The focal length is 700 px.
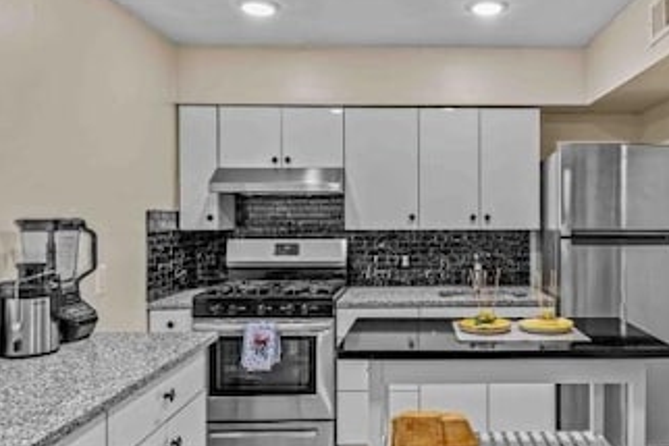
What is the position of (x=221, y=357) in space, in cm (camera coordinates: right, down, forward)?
(-61, 75, 407)

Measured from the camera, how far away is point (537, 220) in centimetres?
433

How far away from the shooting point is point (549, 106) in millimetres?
4355

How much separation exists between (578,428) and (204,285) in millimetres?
2520

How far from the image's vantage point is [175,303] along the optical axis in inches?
161

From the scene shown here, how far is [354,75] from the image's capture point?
4.39 metres

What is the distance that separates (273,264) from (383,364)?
8.17 ft

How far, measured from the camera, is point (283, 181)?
4.42 meters

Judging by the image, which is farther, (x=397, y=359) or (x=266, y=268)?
(x=266, y=268)

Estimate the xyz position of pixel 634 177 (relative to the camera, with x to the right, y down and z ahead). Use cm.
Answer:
(170, -26, 374)

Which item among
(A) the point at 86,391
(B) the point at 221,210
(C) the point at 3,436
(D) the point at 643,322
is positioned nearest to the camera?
(C) the point at 3,436

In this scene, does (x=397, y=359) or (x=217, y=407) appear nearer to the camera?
(x=397, y=359)

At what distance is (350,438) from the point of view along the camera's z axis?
13.3ft

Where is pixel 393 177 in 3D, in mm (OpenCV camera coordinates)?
(384, -291, 4409)

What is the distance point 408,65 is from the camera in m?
4.35

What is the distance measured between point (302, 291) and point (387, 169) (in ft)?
3.05

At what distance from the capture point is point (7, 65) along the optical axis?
272cm

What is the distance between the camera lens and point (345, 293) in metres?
4.37

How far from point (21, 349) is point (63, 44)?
1.38 m

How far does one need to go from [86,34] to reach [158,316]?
156cm

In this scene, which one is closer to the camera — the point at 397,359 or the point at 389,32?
the point at 397,359

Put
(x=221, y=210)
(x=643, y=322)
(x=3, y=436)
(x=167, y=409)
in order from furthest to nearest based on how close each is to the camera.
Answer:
1. (x=221, y=210)
2. (x=643, y=322)
3. (x=167, y=409)
4. (x=3, y=436)

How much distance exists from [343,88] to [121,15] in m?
1.34
